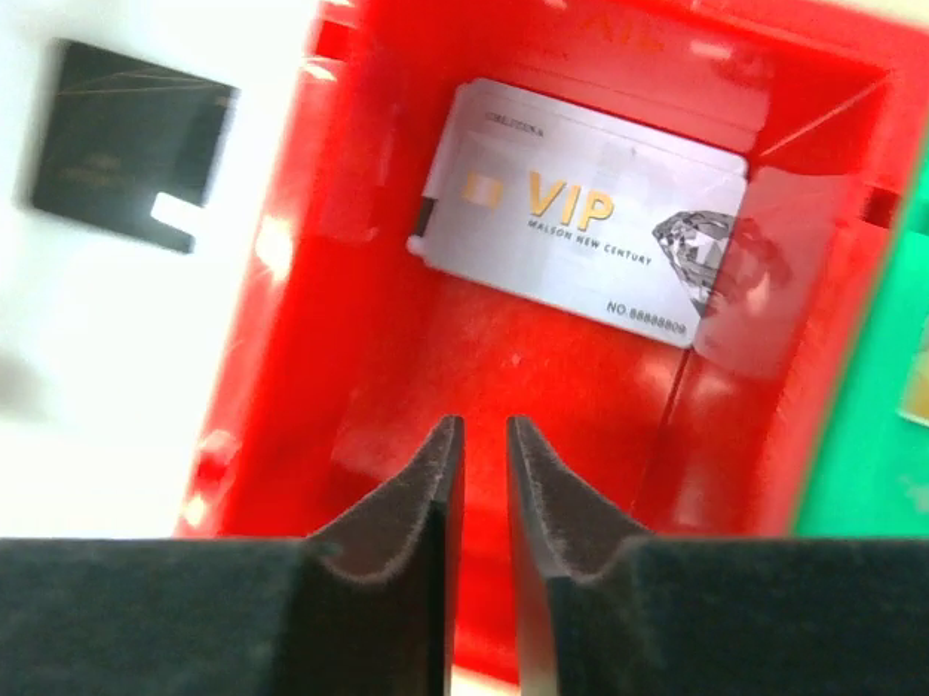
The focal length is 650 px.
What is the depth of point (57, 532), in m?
0.215
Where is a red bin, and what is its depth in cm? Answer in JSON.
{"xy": [342, 368], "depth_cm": 18.0}
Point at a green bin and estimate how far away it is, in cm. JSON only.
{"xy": [889, 502], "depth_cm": 19.9}
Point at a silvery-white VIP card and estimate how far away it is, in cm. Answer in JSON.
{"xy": [583, 211], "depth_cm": 19.3}
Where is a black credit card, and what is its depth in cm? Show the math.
Position in the image: (123, 144)
Edges: (42, 122), (214, 172)
Size in pixels = √((214 - 42)² + (172 - 122)²) = 179 px
Real size ≈ 5.8 cm
Depth = focal length · real size / size in pixels = 650 · 5.8 / 179 = 21.1 cm
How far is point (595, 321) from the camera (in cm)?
19.9
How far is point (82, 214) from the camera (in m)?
0.202
